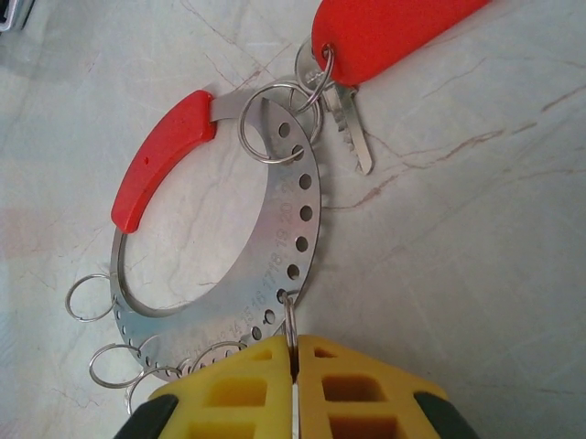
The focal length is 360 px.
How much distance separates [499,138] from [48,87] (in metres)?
0.265

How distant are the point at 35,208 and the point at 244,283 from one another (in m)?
0.221

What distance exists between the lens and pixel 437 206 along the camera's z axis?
0.076 metres

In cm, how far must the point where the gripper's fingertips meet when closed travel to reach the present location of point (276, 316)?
1.6

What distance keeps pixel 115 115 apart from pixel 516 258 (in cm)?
17.3

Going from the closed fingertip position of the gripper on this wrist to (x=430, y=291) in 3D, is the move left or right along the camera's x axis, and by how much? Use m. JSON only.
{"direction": "right", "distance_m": 0.029}

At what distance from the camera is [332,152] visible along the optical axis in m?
0.093

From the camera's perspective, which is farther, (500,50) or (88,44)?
(88,44)

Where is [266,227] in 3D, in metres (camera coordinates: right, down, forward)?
(-0.007, 0.002, 0.109)

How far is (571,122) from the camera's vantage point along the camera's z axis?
0.062 meters

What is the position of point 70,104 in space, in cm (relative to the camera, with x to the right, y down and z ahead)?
(-12.8, -6.8, 20.9)

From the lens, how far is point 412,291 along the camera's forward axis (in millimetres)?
81

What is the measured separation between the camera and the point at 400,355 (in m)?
0.083

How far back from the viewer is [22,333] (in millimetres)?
289

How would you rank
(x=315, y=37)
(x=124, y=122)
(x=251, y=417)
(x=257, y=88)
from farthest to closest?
(x=124, y=122), (x=257, y=88), (x=315, y=37), (x=251, y=417)

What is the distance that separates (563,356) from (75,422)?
25.7 centimetres

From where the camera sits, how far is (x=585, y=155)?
2.38 inches

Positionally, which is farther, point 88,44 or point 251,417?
point 88,44

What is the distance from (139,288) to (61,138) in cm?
12.2

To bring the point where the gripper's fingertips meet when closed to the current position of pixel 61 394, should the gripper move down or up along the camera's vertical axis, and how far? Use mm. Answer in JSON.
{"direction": "down", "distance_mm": 79}

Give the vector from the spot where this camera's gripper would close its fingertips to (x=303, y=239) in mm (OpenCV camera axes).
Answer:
(3, -30, 7)

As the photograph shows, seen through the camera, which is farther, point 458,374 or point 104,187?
point 104,187

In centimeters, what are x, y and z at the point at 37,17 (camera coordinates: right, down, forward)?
(-16.9, -13.7, 24.0)

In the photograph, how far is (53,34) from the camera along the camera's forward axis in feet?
0.728

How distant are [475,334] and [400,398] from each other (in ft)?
0.074

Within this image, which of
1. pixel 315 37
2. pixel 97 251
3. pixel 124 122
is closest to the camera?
pixel 315 37

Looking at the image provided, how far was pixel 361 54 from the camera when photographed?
81 millimetres
